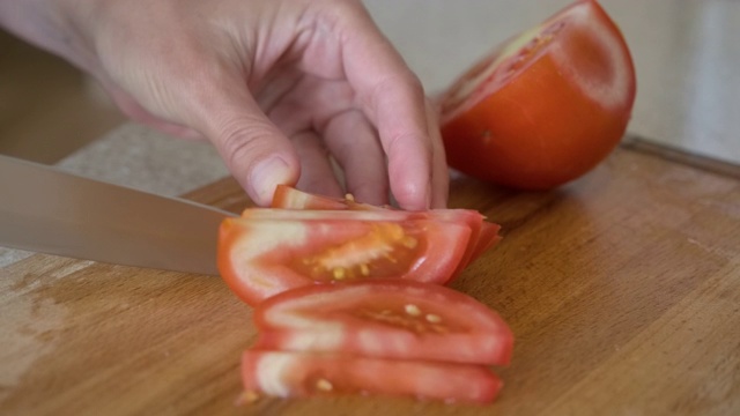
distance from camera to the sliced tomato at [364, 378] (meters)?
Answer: Its depth is about 0.324 m.
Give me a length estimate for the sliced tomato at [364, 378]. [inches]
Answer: Somewhere around 2.5 in.
